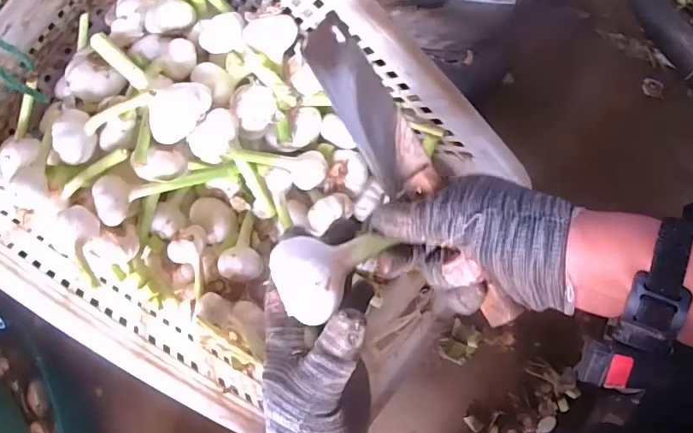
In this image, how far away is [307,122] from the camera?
0.554m

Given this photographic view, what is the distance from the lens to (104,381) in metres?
0.840

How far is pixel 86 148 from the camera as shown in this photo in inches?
18.75

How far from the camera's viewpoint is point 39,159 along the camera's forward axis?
465 millimetres

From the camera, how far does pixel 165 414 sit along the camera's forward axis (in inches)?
32.75

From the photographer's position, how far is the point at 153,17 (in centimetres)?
53.2

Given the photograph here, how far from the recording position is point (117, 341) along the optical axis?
385mm
